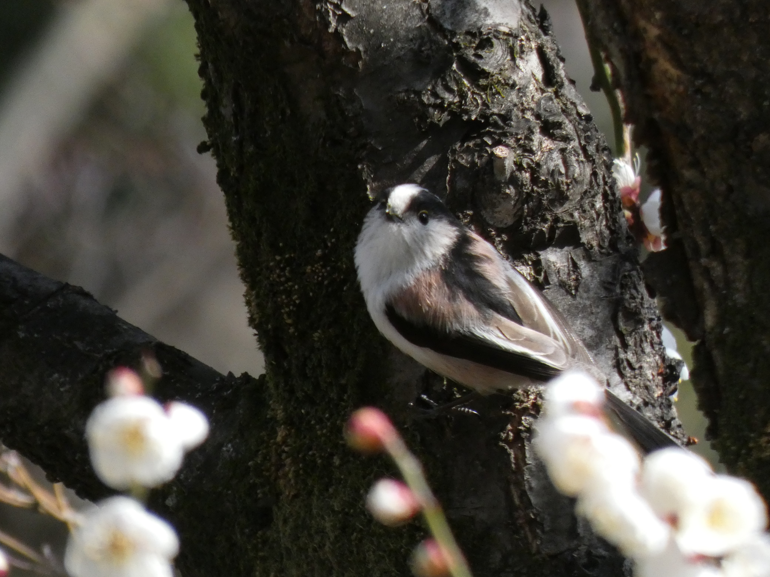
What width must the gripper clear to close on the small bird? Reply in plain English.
I'd estimate 3.8 cm.

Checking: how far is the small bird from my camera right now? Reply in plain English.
Approximately 38.6 cm.

